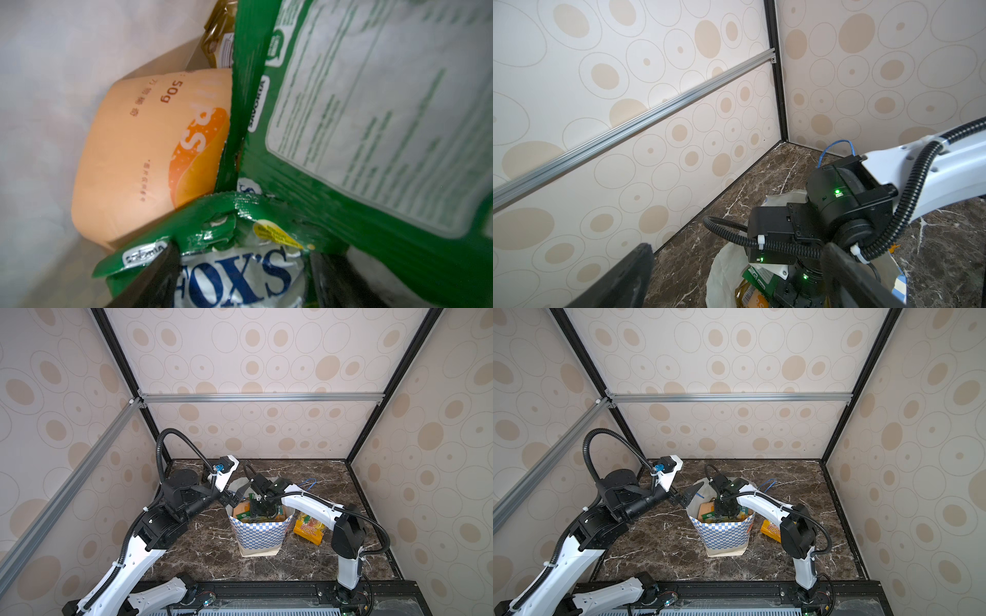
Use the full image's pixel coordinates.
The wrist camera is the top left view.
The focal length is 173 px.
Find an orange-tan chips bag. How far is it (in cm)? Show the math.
Pixel: (138, 160)
Endpoints: (86, 138), (217, 171)
Span in pixels = √((217 − 86)² + (171 − 138)²) = 135 px
True span ≈ 7.1 cm
Distance from the camera = focal length × true span ÷ span in pixels = 173 × 7.1 ÷ 135 = 9.1 cm
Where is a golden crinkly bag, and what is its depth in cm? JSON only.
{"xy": [218, 26], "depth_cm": 12.4}
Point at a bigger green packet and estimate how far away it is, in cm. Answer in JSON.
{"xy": [360, 120], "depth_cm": 5.0}
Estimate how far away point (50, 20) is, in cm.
6.0
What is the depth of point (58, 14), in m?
0.061
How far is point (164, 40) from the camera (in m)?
0.104
